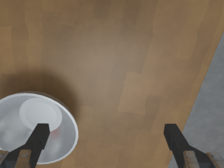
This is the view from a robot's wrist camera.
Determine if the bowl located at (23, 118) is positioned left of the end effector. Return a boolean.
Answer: True
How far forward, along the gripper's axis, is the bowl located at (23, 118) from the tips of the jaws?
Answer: About 114 millimetres
